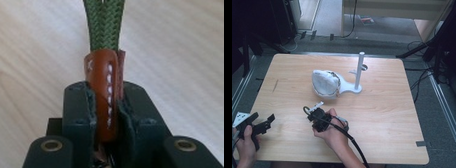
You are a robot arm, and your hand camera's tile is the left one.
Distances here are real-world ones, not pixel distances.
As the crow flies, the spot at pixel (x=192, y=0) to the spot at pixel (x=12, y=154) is 5.4 inches.
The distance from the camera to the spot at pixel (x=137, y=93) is 3.8 inches.
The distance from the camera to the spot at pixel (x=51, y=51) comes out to 5.9 inches.
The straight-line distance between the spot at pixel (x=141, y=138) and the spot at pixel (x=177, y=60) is 3.5 inches.
